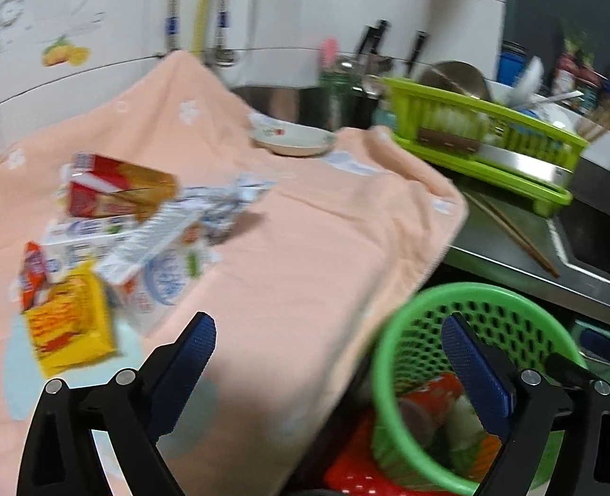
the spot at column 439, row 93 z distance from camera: 42.0cm
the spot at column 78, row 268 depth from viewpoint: 19.3cm
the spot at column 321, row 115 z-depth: 70.2cm
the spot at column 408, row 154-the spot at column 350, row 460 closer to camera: the spot at column 350, row 460
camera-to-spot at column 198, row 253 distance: 27.1cm
